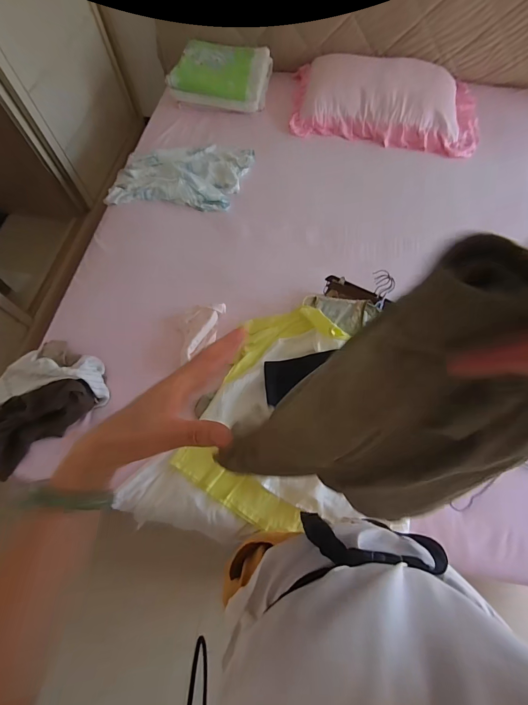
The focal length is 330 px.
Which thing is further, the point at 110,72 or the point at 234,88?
the point at 110,72

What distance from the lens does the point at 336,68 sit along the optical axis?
137.6 centimetres

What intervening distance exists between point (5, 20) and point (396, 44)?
1.541 meters

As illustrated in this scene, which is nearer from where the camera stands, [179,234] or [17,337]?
[179,234]

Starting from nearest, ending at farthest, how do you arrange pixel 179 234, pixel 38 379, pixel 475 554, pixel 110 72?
1. pixel 475 554
2. pixel 38 379
3. pixel 179 234
4. pixel 110 72

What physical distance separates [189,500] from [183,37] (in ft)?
6.625

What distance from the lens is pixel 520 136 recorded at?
4.491ft

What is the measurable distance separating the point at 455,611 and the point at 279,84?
2025mm

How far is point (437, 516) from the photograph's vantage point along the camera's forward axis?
0.802 m

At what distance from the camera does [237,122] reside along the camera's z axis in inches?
58.38

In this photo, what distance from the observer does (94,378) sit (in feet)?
3.048

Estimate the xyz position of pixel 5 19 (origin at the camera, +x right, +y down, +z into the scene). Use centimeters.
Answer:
(-93.5, -120.5, 119.9)

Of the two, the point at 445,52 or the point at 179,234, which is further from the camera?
the point at 445,52

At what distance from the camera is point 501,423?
162 mm

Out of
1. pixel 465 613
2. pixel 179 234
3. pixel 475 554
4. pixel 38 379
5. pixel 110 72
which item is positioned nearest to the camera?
pixel 465 613

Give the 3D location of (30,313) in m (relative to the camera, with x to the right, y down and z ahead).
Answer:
(-1.056, -0.175, 1.498)

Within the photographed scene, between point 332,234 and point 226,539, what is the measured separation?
41.21 inches

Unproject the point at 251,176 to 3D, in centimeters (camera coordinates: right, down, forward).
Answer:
(-4.9, -69.2, 130.7)

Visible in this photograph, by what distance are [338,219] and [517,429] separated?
3.943 feet

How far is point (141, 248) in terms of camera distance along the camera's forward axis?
4.176ft

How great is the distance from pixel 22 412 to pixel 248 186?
3.545ft

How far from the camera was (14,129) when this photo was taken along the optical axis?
1.416 meters

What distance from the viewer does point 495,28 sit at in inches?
52.66
